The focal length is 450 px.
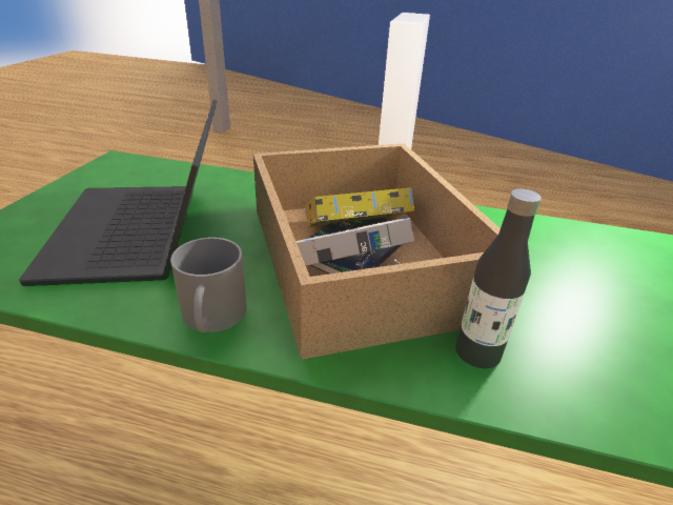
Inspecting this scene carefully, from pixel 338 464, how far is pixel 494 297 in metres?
0.92

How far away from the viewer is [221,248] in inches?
25.22

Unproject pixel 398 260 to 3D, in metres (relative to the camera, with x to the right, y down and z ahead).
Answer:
(0.104, 0.013, 0.769)

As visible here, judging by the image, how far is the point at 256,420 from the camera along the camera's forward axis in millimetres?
1352

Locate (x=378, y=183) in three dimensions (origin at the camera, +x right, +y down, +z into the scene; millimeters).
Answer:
(85, -140, 924)

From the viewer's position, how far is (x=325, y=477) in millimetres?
1216

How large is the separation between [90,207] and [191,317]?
40.8 centimetres

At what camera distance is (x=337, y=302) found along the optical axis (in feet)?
1.78

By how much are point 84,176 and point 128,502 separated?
31.84 inches

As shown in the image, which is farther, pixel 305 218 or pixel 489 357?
pixel 305 218

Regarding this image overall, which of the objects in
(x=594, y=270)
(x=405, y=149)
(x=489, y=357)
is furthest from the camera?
(x=405, y=149)

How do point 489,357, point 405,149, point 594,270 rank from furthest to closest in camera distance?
point 405,149
point 594,270
point 489,357

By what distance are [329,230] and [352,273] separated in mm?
283

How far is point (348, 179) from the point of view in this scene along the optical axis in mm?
900

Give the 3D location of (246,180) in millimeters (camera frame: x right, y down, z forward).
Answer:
(-200, -160, 1011)

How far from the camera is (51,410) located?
4.428 ft

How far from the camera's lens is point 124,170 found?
1025 millimetres

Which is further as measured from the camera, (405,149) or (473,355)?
(405,149)

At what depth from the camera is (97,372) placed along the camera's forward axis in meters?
1.47

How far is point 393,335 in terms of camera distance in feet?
1.98

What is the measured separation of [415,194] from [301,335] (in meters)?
0.41

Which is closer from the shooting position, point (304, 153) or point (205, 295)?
point (205, 295)

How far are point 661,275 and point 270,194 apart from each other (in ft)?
2.20
